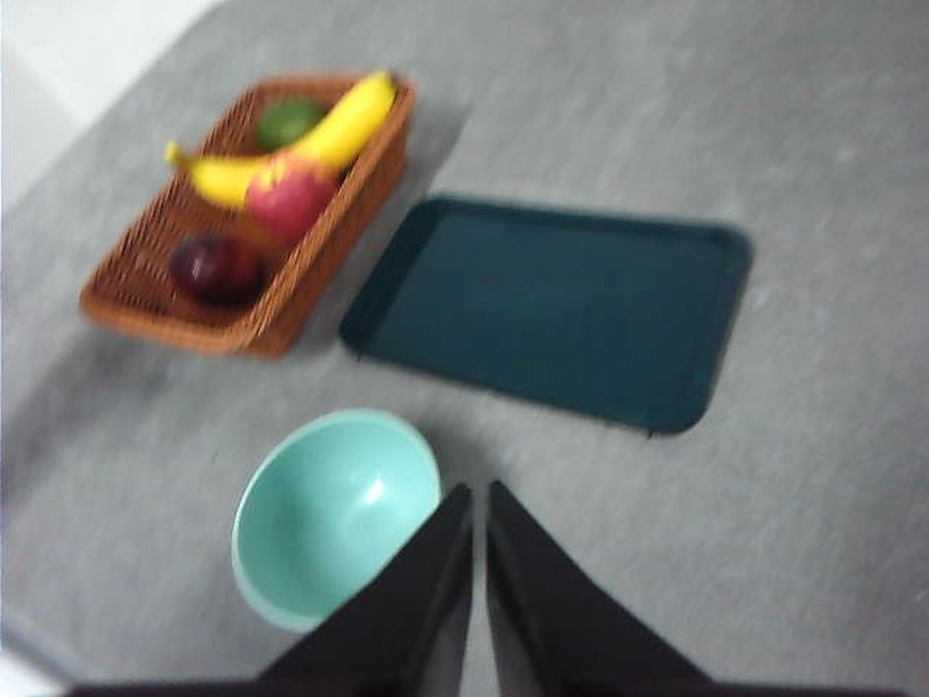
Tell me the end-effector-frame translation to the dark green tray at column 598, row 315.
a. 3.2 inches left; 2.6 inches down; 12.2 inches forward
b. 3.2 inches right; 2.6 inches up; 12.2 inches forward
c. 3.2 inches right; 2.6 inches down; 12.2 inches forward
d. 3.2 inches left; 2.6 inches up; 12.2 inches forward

c.

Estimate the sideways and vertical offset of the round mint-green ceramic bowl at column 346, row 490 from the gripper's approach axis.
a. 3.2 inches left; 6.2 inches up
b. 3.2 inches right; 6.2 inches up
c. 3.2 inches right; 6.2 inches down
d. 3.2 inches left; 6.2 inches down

d.

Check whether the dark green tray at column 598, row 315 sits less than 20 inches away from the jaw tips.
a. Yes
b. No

a.

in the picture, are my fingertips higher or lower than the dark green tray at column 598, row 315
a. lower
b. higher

a.

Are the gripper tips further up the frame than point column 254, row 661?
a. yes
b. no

a.

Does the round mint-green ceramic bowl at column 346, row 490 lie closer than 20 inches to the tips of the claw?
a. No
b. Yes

b.

